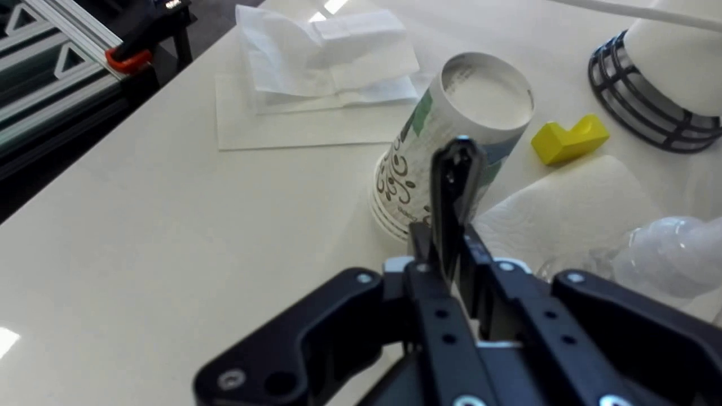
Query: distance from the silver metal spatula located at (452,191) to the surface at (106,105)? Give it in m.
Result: That's roughly 0.421m.
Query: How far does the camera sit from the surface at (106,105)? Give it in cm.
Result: Approximately 42.4cm.
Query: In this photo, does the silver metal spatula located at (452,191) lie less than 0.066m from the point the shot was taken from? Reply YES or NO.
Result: NO
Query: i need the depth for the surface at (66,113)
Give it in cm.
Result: The surface at (66,113) sits about 39.4cm away.
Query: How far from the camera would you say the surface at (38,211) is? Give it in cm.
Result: 28.5cm from the camera.
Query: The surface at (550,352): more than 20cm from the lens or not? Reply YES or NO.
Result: NO
